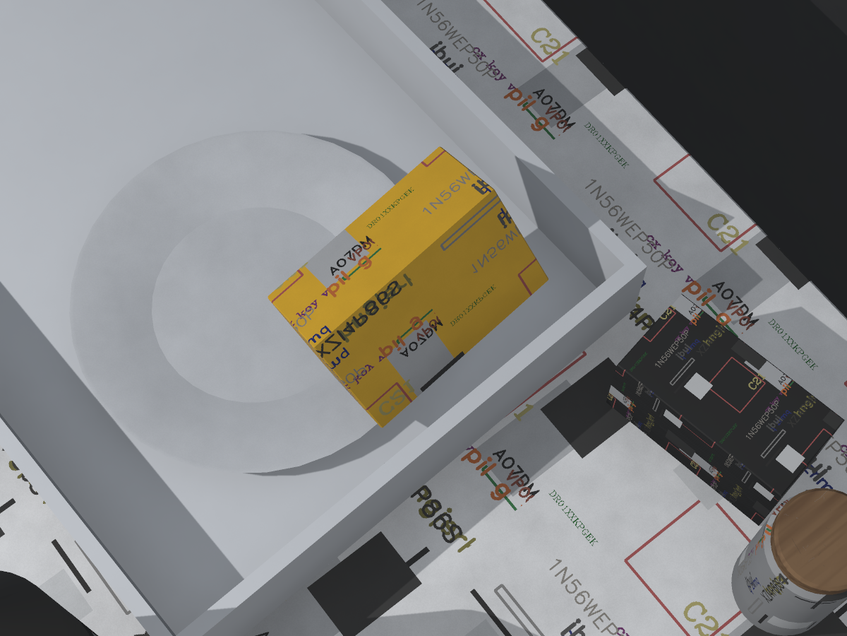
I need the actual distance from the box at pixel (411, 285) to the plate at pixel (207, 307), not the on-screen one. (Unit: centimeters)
19.0
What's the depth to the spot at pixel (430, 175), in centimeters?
99.9
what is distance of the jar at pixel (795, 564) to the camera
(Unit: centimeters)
88.4
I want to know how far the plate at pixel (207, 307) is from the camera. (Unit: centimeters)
109.2
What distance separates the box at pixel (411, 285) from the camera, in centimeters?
97.1
